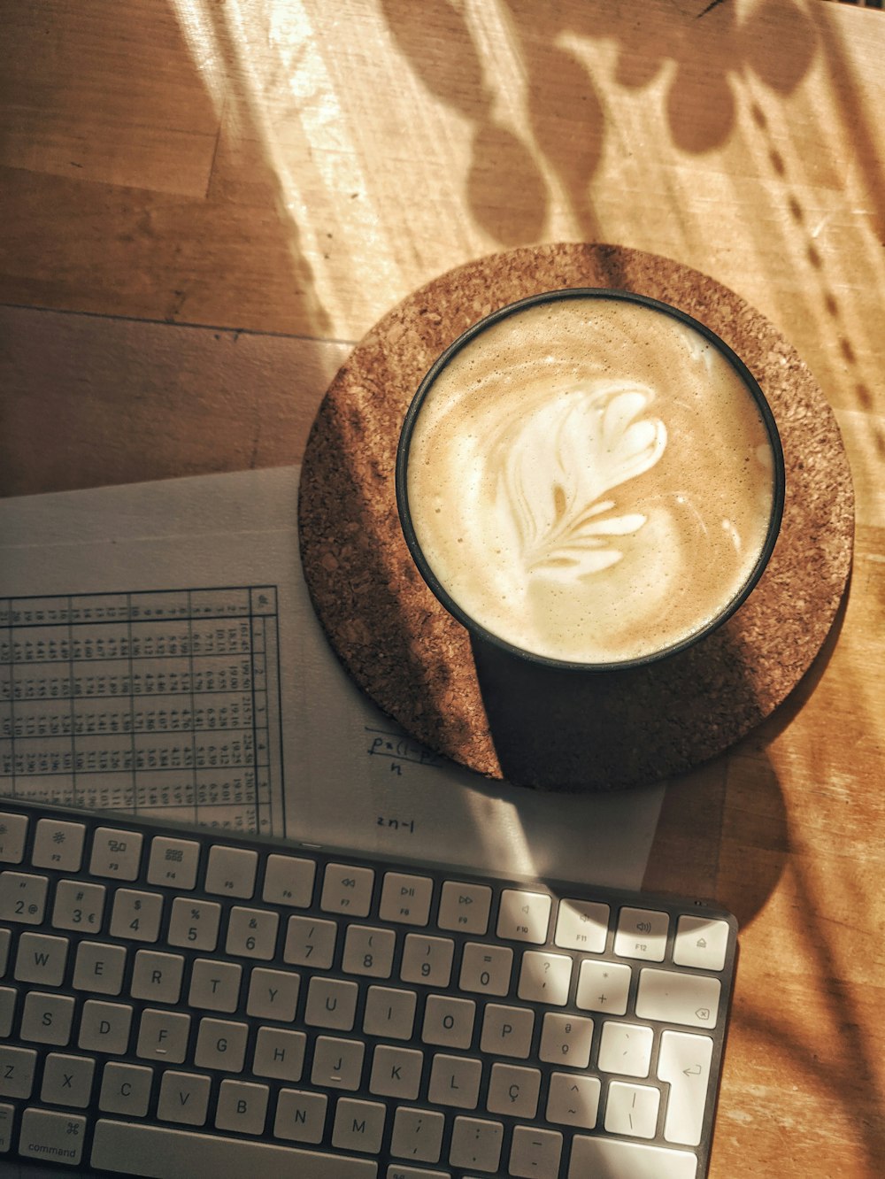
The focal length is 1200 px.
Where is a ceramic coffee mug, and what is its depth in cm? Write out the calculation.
Location: (590, 479)
Edges: (404, 429), (778, 528)
Span in the image = sqrt((778 - 404)^2 + (528 - 429)^2) = 387 px
Actual span ≈ 11.3 cm
Distance from the camera = focal length * actual span / span in the image = 1200 * 11.3 / 387 = 35.0 cm
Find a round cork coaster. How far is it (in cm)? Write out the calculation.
Location: (496, 681)
Edges: (308, 455), (817, 649)
Span in the image = sqrt((817 - 308)^2 + (649 - 455)^2) = 545 px
Actual span ≈ 17.4 cm
Distance from the camera = focal length * actual span / span in the image = 1200 * 17.4 / 545 = 38.3 cm
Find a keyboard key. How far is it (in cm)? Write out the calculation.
Location: (685, 1083)
Edges: (685, 1032), (685, 1145)
Span in the image = 1145 - 1032 = 113 px
Actual span ≈ 3.5 cm
Distance from the camera = focal length * actual span / span in the image = 1200 * 3.5 / 113 = 37.2 cm
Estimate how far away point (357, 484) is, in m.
0.384
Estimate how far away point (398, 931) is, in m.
0.381
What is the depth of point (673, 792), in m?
0.392
